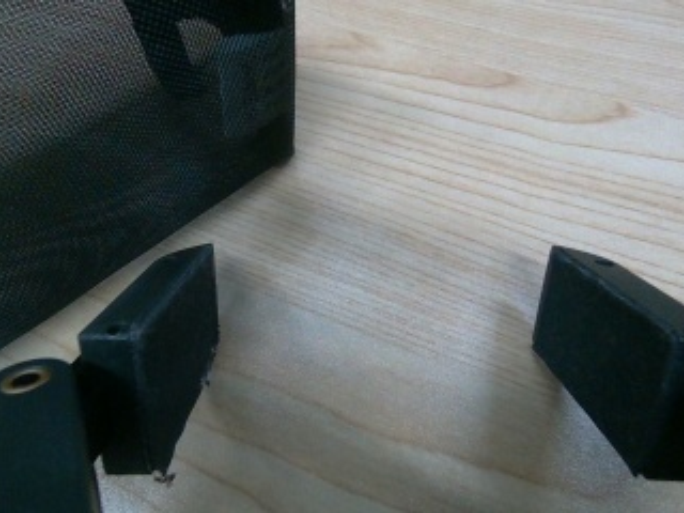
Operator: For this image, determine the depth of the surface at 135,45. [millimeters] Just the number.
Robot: 84
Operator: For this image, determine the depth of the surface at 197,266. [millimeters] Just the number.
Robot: 82
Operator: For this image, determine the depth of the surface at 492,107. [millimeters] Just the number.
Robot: 138
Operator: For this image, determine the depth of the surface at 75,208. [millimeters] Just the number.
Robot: 95
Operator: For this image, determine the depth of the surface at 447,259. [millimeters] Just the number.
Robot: 114
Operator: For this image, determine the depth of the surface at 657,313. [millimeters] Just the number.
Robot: 65
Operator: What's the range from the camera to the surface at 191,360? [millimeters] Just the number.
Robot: 77
